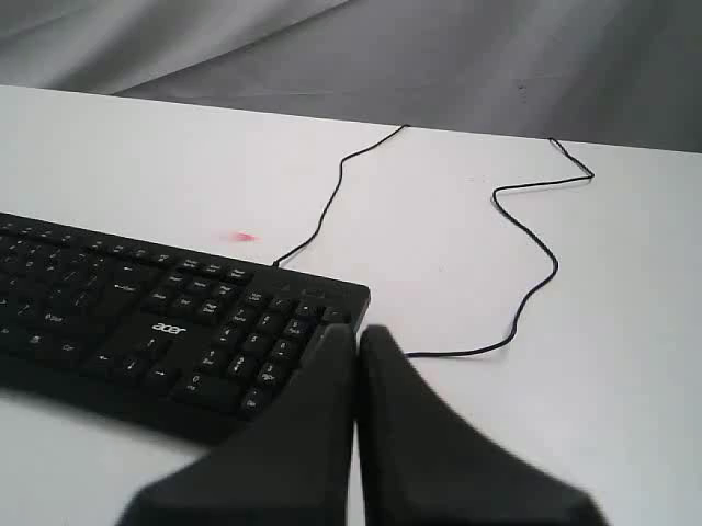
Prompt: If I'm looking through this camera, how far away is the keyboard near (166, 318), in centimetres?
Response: Around 35.2 centimeters

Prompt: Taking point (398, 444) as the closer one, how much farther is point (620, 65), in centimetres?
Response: Around 104.1 centimeters

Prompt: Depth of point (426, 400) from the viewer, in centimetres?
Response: Around 8.3 centimeters

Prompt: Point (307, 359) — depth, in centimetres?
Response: Around 32.3 centimeters

